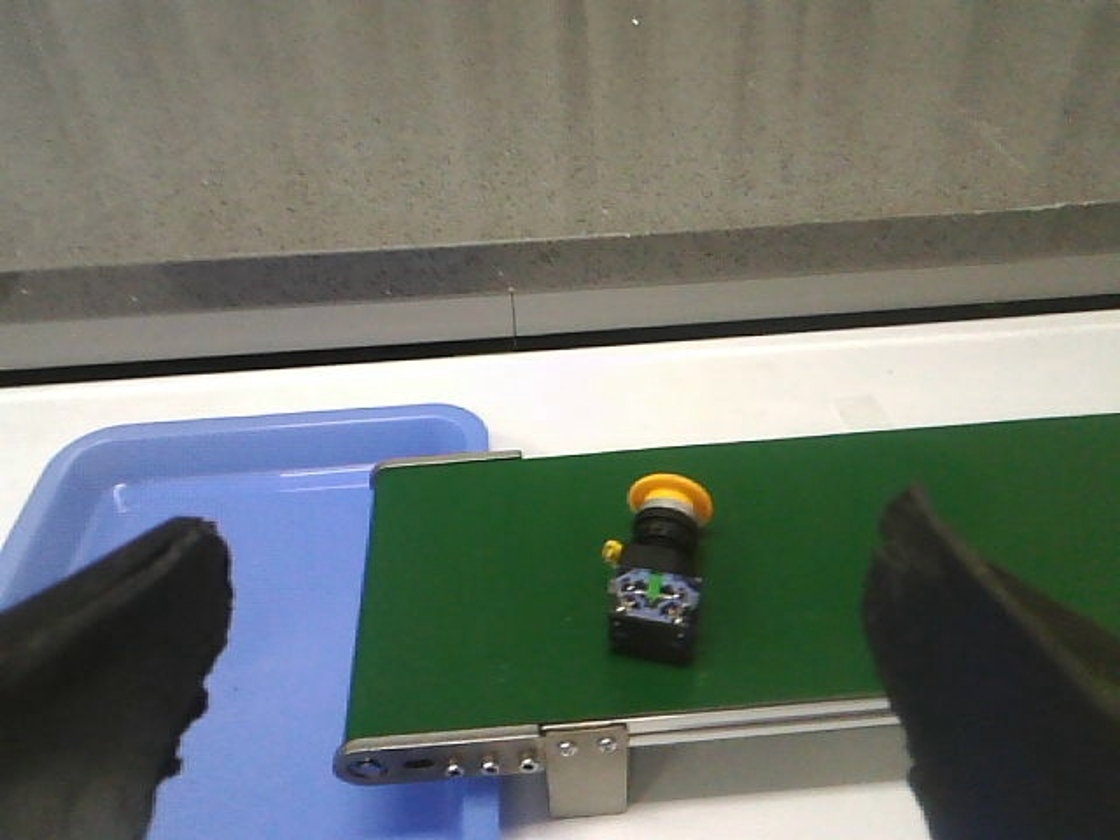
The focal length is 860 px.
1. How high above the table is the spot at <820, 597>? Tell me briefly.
The spot at <820, 597> is 6.9 centimetres above the table.
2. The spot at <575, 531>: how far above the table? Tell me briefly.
The spot at <575, 531> is 6.6 centimetres above the table.
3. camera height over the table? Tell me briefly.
The lens's height over the table is 39.1 centimetres.
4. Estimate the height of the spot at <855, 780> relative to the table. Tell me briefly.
Relative to the table, the height of the spot at <855, 780> is 0.0 centimetres.
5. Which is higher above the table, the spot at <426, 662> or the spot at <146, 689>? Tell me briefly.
Of the spot at <426, 662> and the spot at <146, 689>, the spot at <146, 689> is higher.
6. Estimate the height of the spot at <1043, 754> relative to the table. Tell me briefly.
Relative to the table, the height of the spot at <1043, 754> is 31.4 centimetres.
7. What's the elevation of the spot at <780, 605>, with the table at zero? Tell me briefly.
The spot at <780, 605> is 6.9 centimetres above the table.
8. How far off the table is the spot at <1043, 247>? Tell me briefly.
The spot at <1043, 247> is 5.8 centimetres above the table.
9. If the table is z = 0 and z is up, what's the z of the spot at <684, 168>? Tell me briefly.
Relative to the table, the height of the spot at <684, 168> is 8.2 centimetres.
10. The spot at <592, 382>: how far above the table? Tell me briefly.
Relative to the table, the height of the spot at <592, 382> is 0.0 centimetres.
